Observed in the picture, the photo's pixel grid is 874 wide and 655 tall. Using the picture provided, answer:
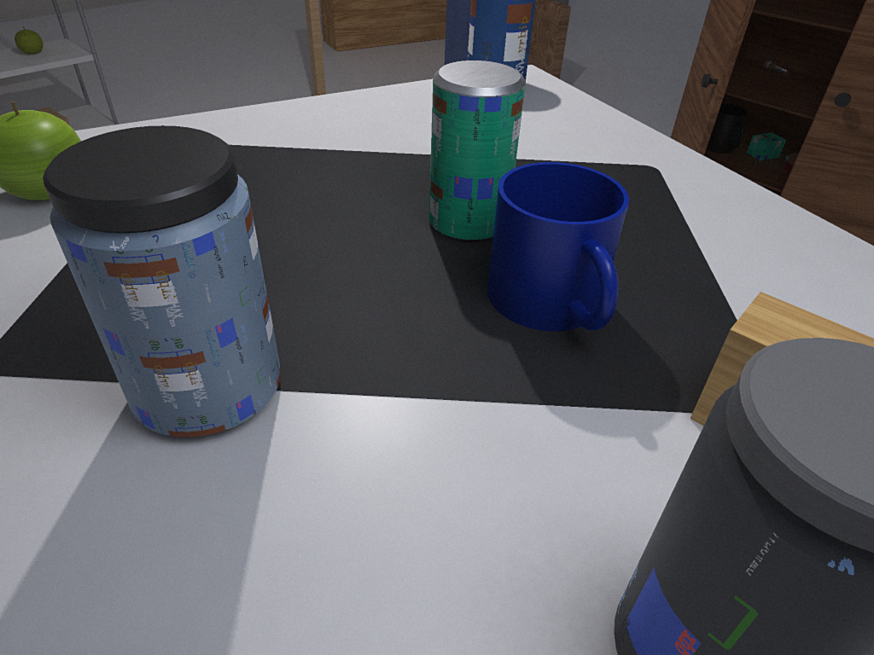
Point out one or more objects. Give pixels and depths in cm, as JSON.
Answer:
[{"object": "can", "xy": [472, 145], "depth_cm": 43.6}]

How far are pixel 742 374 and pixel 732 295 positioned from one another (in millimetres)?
310

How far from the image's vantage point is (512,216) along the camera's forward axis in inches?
14.77

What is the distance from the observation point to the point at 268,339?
1.089ft

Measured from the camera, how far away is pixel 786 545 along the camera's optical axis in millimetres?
154

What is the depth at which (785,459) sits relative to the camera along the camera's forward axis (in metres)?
0.15

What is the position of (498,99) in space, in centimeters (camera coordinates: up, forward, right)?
(15.5, 41.7, 4.1)

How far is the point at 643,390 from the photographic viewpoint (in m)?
0.37

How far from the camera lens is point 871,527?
14.0cm

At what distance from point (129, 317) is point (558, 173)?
11.22 inches

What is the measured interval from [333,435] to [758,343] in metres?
0.23

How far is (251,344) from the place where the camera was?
0.32 meters

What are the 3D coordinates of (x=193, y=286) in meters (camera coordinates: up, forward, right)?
(0.018, 0.271, -0.107)

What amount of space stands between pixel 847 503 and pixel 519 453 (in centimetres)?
20.1

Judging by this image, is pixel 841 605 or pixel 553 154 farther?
pixel 553 154

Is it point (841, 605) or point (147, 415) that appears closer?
point (841, 605)

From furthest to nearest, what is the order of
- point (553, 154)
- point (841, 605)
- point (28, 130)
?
1. point (553, 154)
2. point (28, 130)
3. point (841, 605)

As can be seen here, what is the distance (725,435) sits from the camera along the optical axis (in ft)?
0.57
